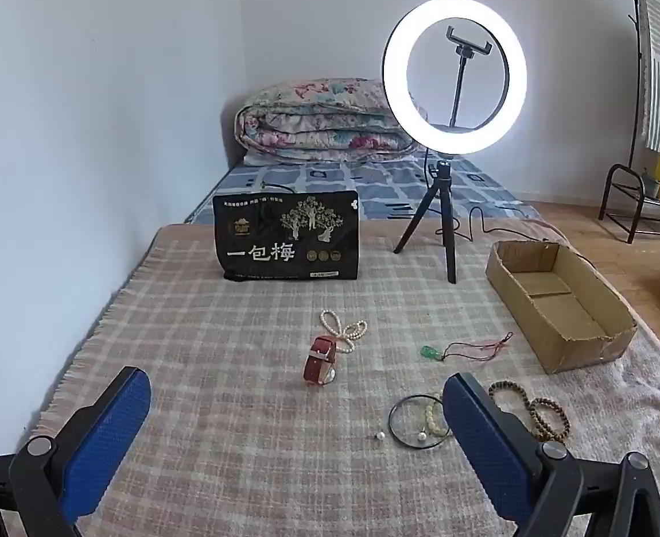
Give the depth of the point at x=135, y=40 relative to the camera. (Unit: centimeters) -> 53.4 centimeters
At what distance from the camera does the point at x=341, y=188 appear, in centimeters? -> 105.7 centimeters
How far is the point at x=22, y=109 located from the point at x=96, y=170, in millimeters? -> 198 millimeters
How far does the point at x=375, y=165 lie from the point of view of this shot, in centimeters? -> 130.0 centimeters
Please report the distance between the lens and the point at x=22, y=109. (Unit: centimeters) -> 28.4 centimeters
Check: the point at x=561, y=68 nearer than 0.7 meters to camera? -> no
